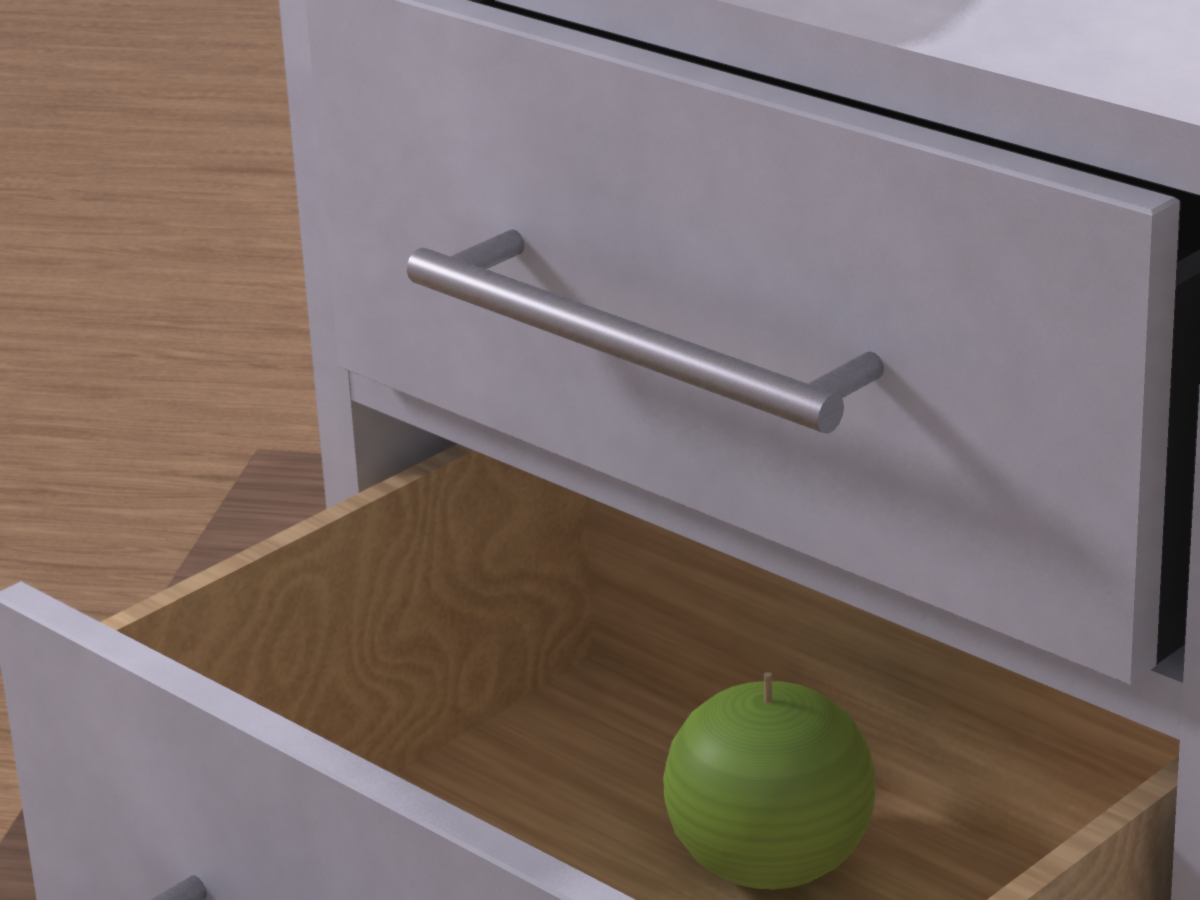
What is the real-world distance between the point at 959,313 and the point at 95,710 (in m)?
0.286

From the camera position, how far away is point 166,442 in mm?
3207

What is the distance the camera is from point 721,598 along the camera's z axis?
1061 millimetres

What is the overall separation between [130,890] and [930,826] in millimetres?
273

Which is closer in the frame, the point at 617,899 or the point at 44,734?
the point at 617,899

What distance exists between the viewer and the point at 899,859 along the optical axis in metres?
1.001

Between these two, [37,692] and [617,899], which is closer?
[617,899]

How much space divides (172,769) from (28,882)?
0.196 meters

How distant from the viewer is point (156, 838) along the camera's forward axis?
895 mm

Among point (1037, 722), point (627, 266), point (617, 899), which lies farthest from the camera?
point (1037, 722)

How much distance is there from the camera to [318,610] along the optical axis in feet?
3.300

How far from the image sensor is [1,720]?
272.5 centimetres

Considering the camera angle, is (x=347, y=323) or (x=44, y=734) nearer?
(x=44, y=734)

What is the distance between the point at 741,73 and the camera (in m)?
1.087

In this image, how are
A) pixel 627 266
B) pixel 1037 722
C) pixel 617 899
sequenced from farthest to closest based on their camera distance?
1. pixel 1037 722
2. pixel 627 266
3. pixel 617 899

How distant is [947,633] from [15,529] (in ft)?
7.533

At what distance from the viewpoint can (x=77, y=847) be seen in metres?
0.931

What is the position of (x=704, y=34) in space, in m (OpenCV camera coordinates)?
(0.029, -0.115, 0.838)

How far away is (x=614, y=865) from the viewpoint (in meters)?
1.005

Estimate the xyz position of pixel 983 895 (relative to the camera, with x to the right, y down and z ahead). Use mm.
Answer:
(125, 145, 981)

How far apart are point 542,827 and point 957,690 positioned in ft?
0.489

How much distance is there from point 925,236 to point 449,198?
0.186 meters

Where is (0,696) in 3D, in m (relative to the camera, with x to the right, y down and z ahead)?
(-0.548, 0.226, 2.762)
